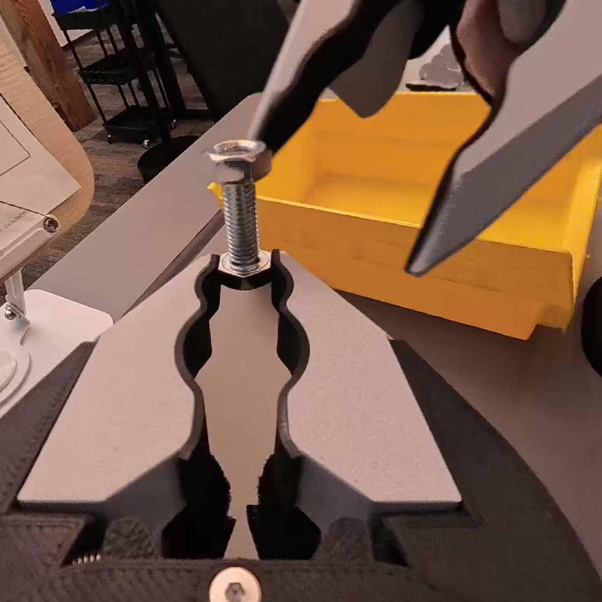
Q1. Need to know if the point at x=293, y=434 is further from the camera than the point at x=156, y=154.
A: Yes
B: No
A1. B

Q2. Need to know if the point at x=283, y=58 is further from the camera than the point at x=490, y=204.
A: Yes
B: No
A2. A

Q3. Need to know if the point at x=508, y=472 is further from the camera than the point at x=44, y=172.
A: No
B: Yes
A3. A

